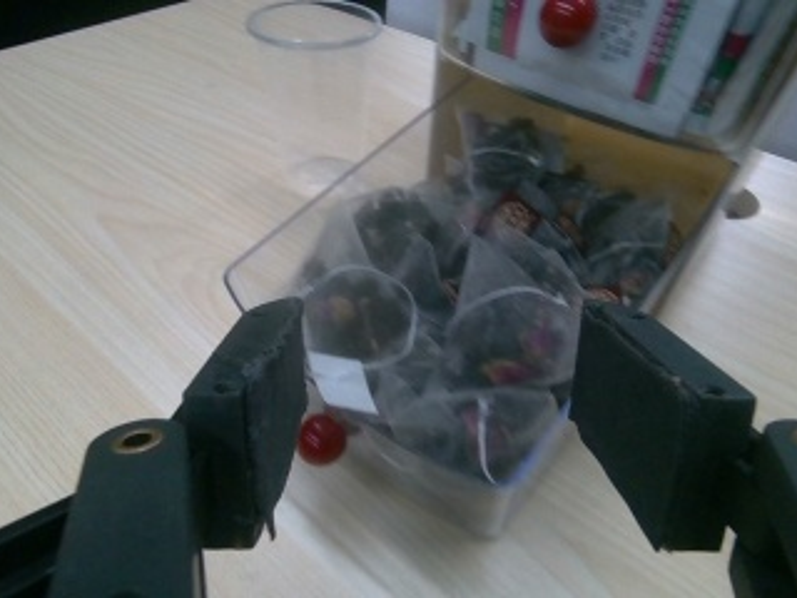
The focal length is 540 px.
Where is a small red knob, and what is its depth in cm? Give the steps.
Position in the image: (322, 439)
Endpoints: (323, 412), (323, 464)
Apparent size = 464 - 412 = 52 px
Real size ≈ 1.7 cm
Depth = focal length × real size / apparent size = 540 × 1.7 / 52 = 17.7 cm
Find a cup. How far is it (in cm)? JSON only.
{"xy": [315, 26], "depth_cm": 30.9}
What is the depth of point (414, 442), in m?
0.159
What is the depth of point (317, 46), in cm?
26.2
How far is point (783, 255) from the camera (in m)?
0.307
